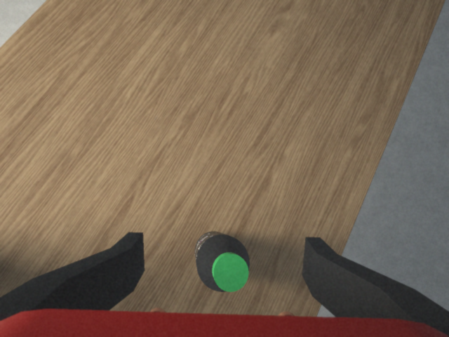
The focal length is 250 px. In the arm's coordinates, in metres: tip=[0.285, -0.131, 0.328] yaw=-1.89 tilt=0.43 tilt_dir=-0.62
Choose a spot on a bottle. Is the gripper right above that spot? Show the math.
Bottle: at (224, 265)
Where the gripper would land: (202, 233)
Error right in the picture ≈ 0.012 m
Error up in the picture ≈ -0.019 m
Picture right, in the arm's axes = (cos(yaw), sin(yaw)) = (cos(-1.89), sin(-1.89)) = (-0.314, -0.949)
Picture up, in the arm's axes = (-sin(yaw), cos(yaw)) = (0.949, -0.314)
Move = error right * picture right + error up * picture up = 0.012 * (-0.314, -0.949) + (-0.019) * (0.949, -0.314) = (-0.022, -0.005) m
New position = tip + move = (0.285, -0.131) + (-0.022, -0.005) = (0.263, -0.136) m
Length of the move = sqrt((-0.022)^2 + (-0.005)^2) = 0.023 m
Lined up (within 0.02 m)? 0.023 >= 0.02, so no
